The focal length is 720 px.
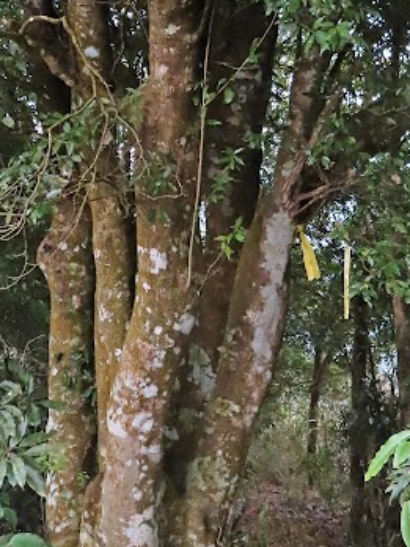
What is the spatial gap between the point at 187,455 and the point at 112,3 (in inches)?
86.0

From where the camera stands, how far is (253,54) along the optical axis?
3.03 meters

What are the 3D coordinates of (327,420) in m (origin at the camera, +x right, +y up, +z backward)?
(0.94, -1.10, -5.77)

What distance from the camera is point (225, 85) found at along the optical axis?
325 cm

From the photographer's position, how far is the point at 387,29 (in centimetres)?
341

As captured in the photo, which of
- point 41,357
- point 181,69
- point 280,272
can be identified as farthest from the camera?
point 41,357

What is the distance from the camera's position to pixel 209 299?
3.69 m

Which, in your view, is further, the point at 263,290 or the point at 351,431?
the point at 351,431

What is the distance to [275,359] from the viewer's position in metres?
3.66

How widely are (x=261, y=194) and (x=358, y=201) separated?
49cm

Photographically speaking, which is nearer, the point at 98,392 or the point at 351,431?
the point at 98,392

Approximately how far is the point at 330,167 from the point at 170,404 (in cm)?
129

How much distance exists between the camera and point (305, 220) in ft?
11.4

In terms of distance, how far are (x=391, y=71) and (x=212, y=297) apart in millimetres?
1409

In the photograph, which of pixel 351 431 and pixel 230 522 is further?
pixel 351 431

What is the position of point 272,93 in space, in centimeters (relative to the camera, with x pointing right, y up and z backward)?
(42, 111, -436)

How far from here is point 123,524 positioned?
3292 millimetres

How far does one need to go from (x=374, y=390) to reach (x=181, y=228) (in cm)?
244

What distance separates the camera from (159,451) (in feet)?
10.8

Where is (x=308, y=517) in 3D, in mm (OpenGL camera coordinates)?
(721, -1673, -5347)

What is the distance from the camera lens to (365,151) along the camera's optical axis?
330cm

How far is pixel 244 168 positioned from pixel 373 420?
2.14 m

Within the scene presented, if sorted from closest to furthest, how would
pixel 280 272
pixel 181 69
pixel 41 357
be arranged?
pixel 181 69 < pixel 280 272 < pixel 41 357
